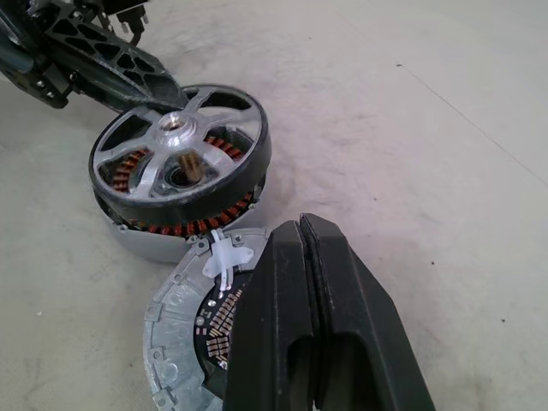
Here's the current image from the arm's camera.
The image puts the rotor seen at (184, 335) at a depth of 11 centimetres.
From where the picture was taken, the motor housing seen at (163, 224) is about 13 centimetres away.
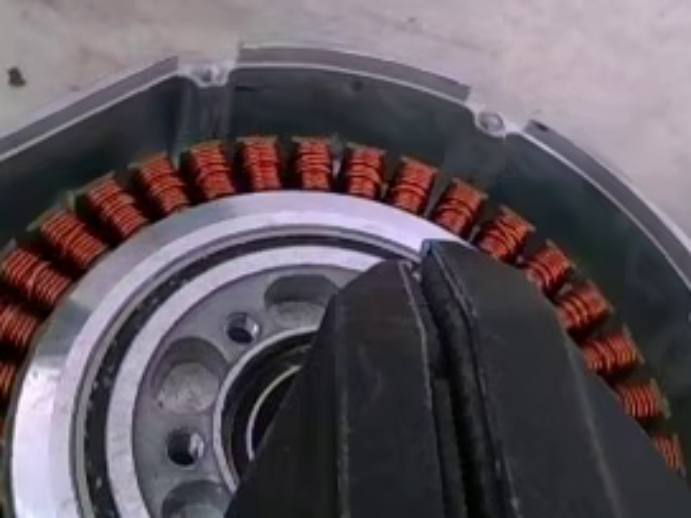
The image puts the spot at (433, 300) at a depth of 8 centimetres.
From where the picture was taken, the motor housing seen at (13, 445) is about 9 centimetres away.
